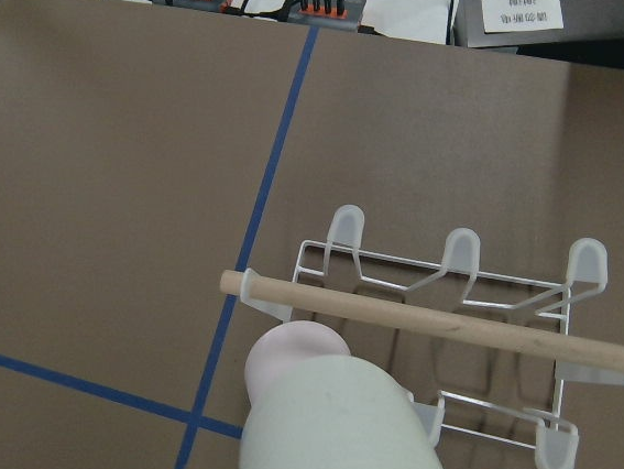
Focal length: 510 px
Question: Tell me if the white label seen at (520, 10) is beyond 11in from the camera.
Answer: yes

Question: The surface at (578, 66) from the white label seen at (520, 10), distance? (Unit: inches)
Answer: 4.2

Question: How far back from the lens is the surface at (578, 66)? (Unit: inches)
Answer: 19.0

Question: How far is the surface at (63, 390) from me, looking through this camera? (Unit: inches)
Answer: 18.1

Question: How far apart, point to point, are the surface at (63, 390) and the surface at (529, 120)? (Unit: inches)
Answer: 19.5

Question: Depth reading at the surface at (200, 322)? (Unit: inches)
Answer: 18.2

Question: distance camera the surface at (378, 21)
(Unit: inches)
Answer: 25.0

